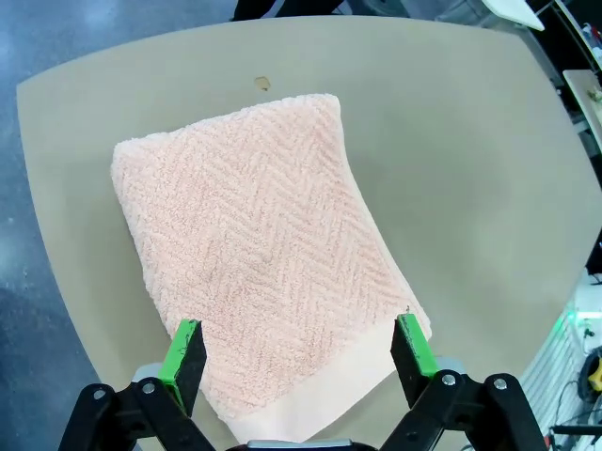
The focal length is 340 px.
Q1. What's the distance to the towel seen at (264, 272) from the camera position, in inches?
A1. It's roughly 9.8 inches from the lens.

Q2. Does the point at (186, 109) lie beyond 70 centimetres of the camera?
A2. no

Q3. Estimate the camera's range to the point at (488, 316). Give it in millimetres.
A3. About 397 millimetres from the camera.

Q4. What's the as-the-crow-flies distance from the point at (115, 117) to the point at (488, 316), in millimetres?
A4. Around 495 millimetres.

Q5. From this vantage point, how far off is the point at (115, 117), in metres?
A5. That's 0.279 metres.

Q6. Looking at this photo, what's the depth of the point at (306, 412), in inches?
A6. Estimated at 9.3 inches.

